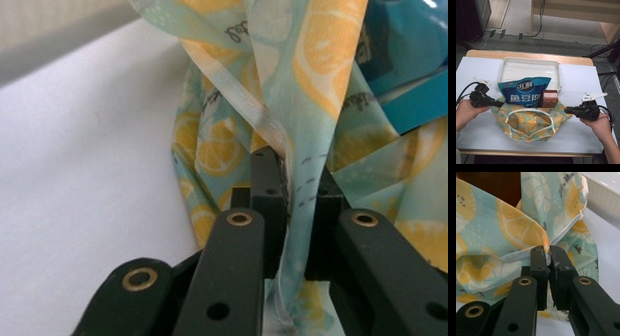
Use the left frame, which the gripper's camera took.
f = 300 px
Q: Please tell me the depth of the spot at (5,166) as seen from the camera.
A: I'd estimate 12.8 cm.
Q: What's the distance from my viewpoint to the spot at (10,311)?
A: Approximately 11.5 cm.
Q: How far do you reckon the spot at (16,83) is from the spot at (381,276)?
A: Best guess: 15.7 cm.
